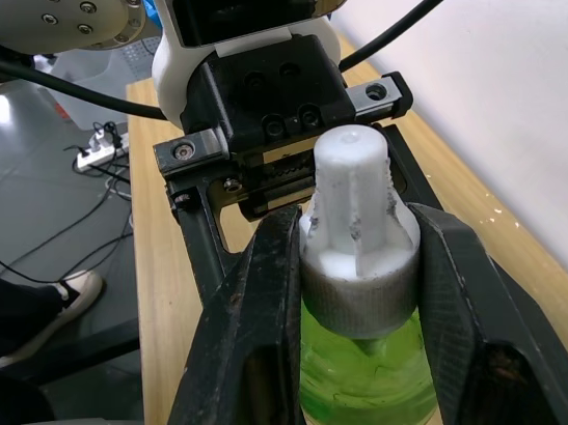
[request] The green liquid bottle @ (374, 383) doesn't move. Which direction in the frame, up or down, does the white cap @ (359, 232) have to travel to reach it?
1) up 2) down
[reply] 2
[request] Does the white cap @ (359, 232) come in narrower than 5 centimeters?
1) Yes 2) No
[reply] 1
